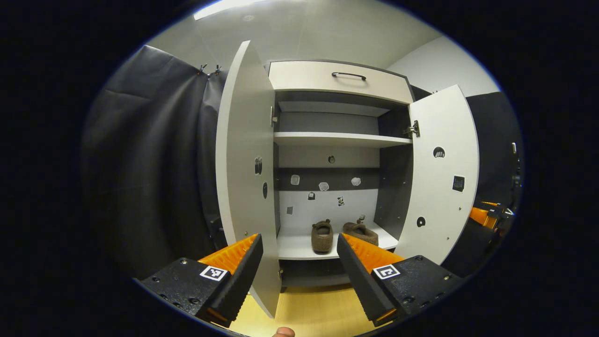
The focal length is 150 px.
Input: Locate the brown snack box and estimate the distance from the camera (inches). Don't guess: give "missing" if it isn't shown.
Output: missing
Input: Depth estimate for the shoe cabinet at (339, 82), please. Answer in inches. Don't guess: give "missing" if it isn't shown.
Output: 14.6 inches
